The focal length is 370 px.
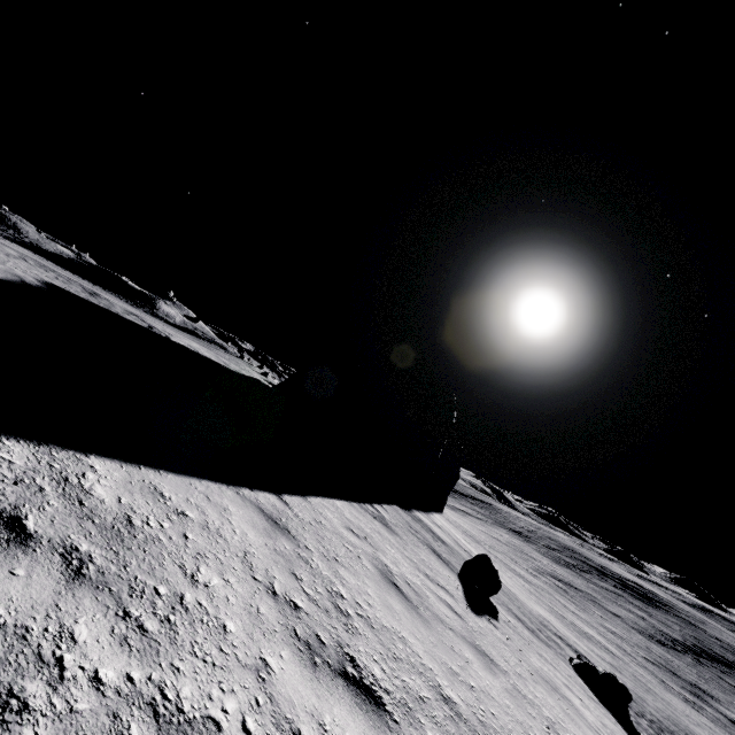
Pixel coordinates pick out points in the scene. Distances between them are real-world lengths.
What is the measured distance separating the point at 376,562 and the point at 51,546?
5.27m

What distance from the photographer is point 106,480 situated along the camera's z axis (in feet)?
10.0

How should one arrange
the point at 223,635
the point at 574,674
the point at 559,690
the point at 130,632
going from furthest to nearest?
the point at 574,674 → the point at 559,690 → the point at 223,635 → the point at 130,632

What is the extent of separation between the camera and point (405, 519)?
42.5 feet

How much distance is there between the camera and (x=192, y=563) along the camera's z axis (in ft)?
9.55

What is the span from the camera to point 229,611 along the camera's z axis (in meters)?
2.73

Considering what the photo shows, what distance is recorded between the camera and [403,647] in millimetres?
4262

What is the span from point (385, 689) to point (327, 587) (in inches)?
47.7

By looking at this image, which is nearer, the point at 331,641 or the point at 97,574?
the point at 97,574

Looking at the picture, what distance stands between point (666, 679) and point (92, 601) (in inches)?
1372

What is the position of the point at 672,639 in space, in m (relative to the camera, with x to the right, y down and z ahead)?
(30.21, 26.91, 36.41)

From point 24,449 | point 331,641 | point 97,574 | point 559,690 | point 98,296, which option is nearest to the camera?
point 97,574

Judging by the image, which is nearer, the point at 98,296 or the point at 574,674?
the point at 574,674

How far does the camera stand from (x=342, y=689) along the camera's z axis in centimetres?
287

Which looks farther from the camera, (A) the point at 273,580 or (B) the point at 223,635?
(A) the point at 273,580

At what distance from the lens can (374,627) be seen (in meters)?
4.20

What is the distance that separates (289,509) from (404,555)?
3.97 meters

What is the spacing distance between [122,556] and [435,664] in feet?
12.9

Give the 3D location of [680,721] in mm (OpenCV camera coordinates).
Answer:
(13918, 15756, 16344)

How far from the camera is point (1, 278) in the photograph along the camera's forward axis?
21.3 ft

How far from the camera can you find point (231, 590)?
2.96 meters

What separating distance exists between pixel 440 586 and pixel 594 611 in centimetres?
3301

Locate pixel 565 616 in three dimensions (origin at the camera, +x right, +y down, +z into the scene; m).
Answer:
(12.16, 15.26, 22.56)
